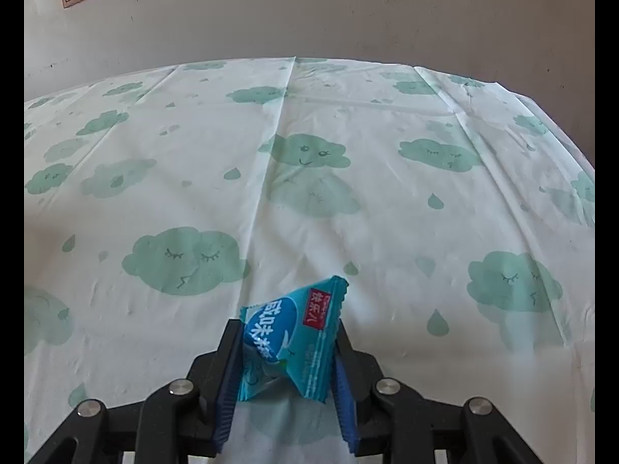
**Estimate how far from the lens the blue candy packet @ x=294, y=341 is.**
About 3.7 inches.

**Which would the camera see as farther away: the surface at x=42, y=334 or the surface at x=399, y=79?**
The surface at x=399, y=79.

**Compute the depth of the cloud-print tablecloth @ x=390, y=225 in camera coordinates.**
About 6.8 inches.

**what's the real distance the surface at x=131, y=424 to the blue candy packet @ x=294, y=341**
About 2.2 inches.

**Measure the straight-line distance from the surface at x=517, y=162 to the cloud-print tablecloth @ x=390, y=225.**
About 6.6 inches.

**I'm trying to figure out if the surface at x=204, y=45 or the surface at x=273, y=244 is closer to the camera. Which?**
The surface at x=273, y=244.

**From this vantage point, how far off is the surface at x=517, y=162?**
About 9.1 inches.

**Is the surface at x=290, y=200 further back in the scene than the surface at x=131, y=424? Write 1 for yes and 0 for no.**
1

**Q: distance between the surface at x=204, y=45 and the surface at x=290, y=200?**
About 41.0 inches.

